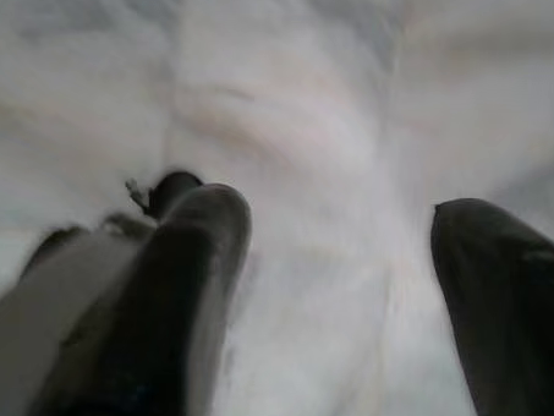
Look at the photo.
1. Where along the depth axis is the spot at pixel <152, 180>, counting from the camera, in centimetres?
Estimated at 63.4cm.
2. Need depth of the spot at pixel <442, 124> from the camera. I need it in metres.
I'd say 0.655m.
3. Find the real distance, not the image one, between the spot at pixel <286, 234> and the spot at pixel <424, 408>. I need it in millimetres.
The distance is about 318mm.
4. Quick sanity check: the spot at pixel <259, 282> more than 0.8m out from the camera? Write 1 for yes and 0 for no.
0
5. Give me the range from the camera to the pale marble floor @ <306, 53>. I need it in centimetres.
63.0cm.
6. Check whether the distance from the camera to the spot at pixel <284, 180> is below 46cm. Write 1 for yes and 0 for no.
0
